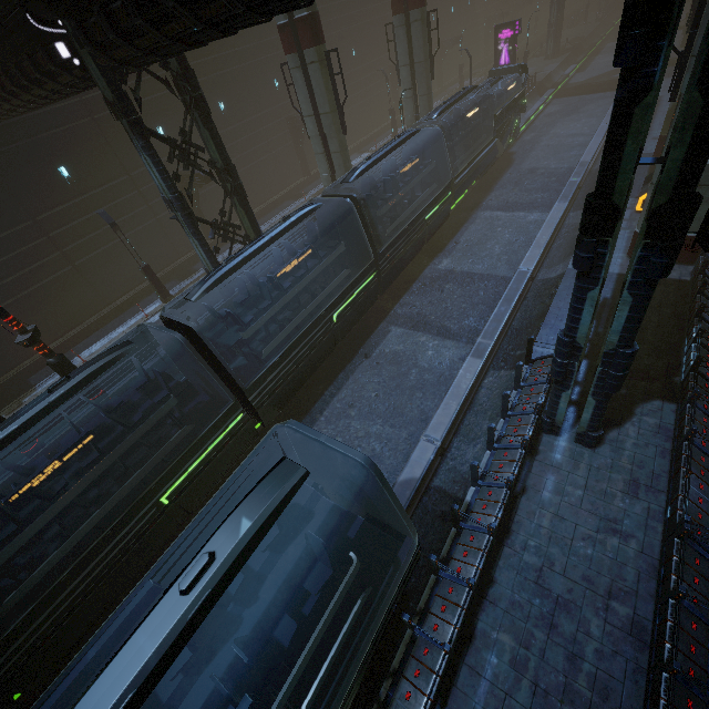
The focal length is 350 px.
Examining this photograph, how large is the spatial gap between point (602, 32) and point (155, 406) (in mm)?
76238

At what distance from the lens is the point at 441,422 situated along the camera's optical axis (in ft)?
38.1

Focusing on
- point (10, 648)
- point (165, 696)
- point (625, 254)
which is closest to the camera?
point (165, 696)

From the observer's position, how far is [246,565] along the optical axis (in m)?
6.20

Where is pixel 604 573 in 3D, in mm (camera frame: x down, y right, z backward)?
(4696, 5362, -7609)

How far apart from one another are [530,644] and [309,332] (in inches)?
408

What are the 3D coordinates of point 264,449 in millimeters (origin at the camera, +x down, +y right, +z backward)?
(3590, -3422, -13438)

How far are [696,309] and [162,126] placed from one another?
97.1 ft

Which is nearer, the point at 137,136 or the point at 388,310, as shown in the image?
the point at 137,136

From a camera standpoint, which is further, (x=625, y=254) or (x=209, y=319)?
(x=625, y=254)

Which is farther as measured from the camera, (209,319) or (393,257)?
(393,257)

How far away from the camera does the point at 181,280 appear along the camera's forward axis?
77.0ft

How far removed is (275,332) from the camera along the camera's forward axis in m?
14.4

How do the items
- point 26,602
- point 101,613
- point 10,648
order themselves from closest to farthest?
point 10,648 → point 26,602 → point 101,613

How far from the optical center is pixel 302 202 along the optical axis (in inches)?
1134

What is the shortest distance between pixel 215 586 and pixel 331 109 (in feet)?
65.7

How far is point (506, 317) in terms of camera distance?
14.4m

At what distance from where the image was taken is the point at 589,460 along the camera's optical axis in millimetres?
9328

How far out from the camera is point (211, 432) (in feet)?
35.0

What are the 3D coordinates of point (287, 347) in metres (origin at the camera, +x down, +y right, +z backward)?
(-0.25, -2.33, -12.34)

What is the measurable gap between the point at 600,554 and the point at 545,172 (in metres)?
25.4

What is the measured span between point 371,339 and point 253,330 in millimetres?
6565

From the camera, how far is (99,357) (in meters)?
8.95
